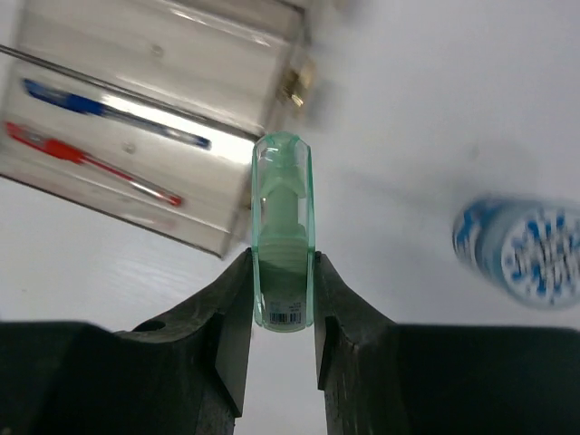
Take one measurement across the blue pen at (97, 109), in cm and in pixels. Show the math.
True size ≈ 15.6 cm
Opposite edges: (24, 86), (209, 146)
Size in pixels = √((209 - 24)² + (146 - 86)²) = 194 px
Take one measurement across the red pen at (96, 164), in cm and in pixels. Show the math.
True size ≈ 15.5 cm
Opposite edges: (6, 128), (183, 200)
Size in pixels = √((183 - 6)² + (200 - 128)²) = 191 px
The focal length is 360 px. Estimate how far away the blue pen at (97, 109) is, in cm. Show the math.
Distance = focal length × true size / size in pixels = 360 × 15.6 / 194 = 28.9 cm
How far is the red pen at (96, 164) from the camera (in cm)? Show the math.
Distance = focal length × true size / size in pixels = 360 × 15.5 / 191 = 29.2 cm
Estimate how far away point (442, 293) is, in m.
0.28
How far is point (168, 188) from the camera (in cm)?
28.4
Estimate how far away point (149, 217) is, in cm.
28.9
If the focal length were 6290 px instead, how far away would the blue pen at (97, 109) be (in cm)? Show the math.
Distance = focal length × true size / size in pixels = 6290 × 15.6 / 194 = 505.8 cm
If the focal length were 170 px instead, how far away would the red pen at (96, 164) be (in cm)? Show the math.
Distance = focal length × true size / size in pixels = 170 × 15.5 / 191 = 13.8 cm
